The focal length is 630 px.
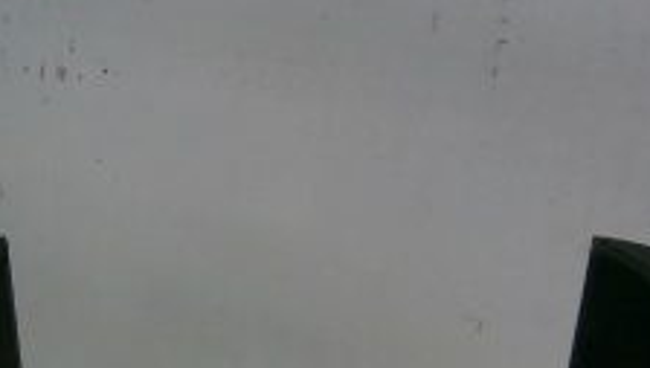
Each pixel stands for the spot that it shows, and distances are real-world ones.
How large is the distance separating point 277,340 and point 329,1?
0.502 ft

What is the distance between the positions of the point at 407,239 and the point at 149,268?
121mm

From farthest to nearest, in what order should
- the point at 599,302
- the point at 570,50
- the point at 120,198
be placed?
the point at 120,198 → the point at 570,50 → the point at 599,302

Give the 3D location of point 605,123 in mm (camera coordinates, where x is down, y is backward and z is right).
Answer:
(-24, -272, 110)

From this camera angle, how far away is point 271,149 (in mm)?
284

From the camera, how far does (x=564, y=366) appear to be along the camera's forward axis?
279 millimetres

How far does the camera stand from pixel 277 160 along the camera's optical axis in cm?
28.4

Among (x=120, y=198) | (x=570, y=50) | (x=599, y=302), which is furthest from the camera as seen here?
(x=120, y=198)

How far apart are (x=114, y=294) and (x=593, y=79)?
0.755 feet

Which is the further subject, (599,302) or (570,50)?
(570,50)

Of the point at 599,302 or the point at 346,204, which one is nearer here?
the point at 599,302

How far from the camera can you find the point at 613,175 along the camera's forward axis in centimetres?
27.3

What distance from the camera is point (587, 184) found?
0.899 feet

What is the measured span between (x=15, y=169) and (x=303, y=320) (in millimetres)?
160

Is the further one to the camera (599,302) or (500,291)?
(500,291)

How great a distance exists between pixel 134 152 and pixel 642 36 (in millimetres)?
216

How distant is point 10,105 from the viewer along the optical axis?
0.294 m

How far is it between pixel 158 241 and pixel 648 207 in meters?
0.209

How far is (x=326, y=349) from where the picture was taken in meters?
0.288

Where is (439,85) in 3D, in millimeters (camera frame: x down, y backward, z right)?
(-41, -277, 46)

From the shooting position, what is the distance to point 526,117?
0.901ft

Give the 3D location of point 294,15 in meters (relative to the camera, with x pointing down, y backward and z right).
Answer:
(-0.073, -0.280, -0.014)

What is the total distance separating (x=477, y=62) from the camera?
275 millimetres
